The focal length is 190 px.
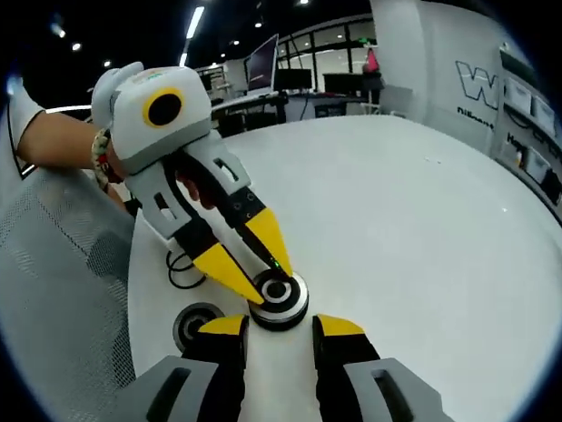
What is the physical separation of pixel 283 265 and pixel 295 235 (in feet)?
0.216

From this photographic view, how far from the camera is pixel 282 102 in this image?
2.252ft

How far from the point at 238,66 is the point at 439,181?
592.6 cm

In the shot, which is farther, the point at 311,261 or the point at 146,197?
the point at 311,261

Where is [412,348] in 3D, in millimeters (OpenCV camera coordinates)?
(92, 93, 83)

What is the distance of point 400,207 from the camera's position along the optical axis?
0.206 meters

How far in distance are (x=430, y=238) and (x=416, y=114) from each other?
2.185 metres

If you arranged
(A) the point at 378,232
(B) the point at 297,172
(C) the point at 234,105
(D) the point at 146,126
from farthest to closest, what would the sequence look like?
1. (C) the point at 234,105
2. (B) the point at 297,172
3. (A) the point at 378,232
4. (D) the point at 146,126

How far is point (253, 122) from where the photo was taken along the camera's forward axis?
256.1cm

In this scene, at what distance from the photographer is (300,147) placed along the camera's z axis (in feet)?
1.296

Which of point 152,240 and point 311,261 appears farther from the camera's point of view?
point 152,240

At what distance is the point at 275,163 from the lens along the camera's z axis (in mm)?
334

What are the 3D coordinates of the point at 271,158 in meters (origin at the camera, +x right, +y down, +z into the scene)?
(-0.017, -0.099, 0.353)

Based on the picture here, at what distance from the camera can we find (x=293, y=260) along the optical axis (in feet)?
0.530

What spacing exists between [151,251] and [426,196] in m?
0.371

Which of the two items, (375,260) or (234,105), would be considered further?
(234,105)

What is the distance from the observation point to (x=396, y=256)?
151mm

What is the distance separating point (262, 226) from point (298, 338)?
79 mm

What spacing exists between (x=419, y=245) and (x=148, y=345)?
0.869 ft

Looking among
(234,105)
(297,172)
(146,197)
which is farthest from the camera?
(234,105)

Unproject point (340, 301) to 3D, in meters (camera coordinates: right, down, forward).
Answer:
(0.044, 0.066, 0.126)

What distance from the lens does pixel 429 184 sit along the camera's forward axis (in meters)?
0.250

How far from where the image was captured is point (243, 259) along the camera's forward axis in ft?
0.547
